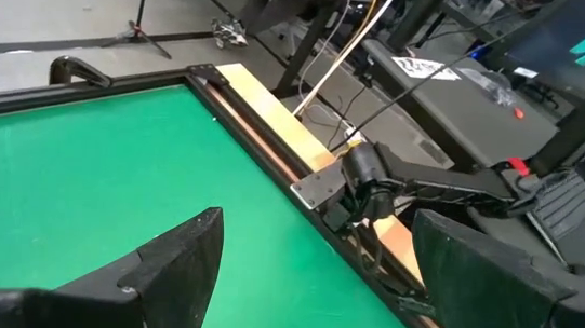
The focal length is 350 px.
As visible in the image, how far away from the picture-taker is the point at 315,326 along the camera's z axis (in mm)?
432

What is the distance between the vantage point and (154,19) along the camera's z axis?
230.7 cm

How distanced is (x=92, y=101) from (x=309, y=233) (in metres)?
0.377

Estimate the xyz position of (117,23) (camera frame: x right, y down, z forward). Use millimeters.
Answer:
(-1080, -869, 2097)

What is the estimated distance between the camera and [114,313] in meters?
0.053

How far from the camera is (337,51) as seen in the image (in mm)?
2639

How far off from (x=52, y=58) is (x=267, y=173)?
1651mm

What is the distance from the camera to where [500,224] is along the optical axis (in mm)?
700

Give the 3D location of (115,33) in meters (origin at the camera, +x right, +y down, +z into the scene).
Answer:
(-1.049, -0.770, 2.012)

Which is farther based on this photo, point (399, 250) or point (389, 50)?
point (389, 50)

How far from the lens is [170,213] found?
0.441m

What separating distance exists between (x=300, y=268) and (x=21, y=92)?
43.5 centimetres

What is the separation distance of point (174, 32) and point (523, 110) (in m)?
2.073

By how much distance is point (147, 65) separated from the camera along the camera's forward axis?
1.961 metres

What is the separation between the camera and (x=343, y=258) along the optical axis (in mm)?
530

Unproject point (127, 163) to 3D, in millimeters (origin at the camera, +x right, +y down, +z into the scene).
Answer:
(-222, -1, 459)

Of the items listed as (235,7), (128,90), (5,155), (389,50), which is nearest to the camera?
(5,155)

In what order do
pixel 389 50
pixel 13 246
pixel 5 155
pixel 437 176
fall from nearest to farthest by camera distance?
pixel 13 246, pixel 5 155, pixel 437 176, pixel 389 50

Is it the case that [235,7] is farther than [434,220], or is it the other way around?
[235,7]

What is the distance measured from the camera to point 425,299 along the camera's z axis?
482 mm

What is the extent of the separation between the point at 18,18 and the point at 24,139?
1.841 meters

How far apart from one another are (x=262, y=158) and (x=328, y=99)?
2165 mm
